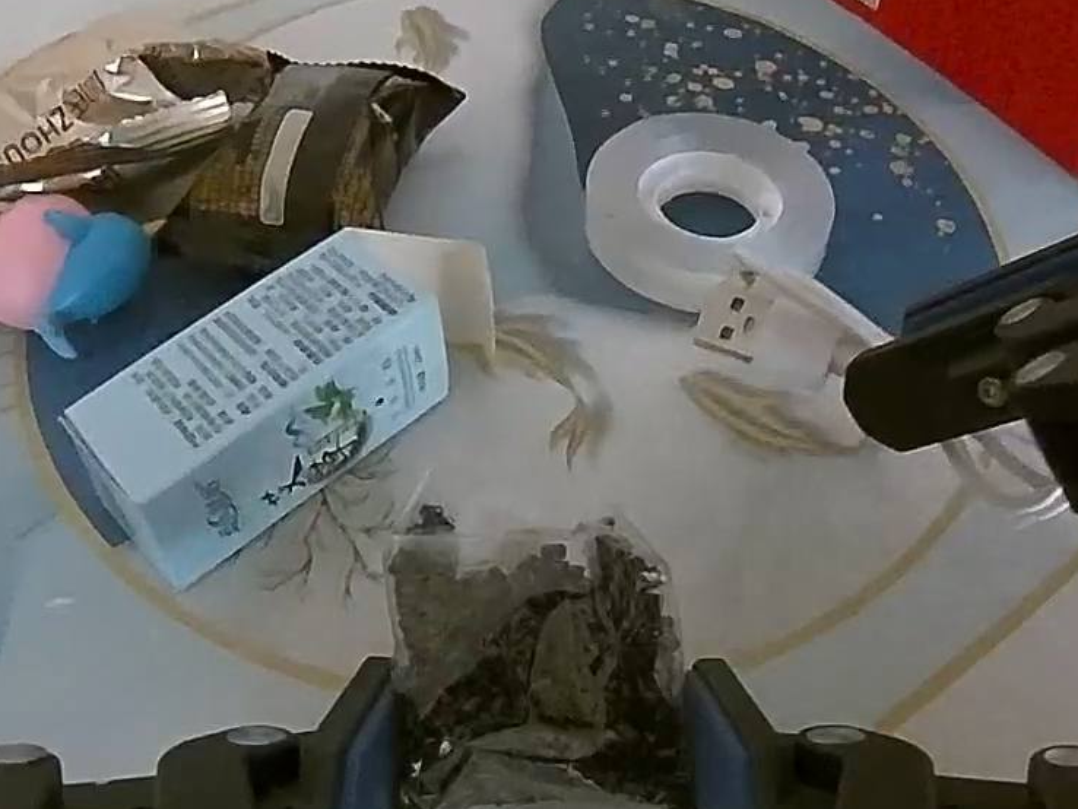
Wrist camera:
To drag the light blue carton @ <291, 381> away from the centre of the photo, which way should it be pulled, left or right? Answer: left
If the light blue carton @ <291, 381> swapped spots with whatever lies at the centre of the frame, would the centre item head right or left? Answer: left
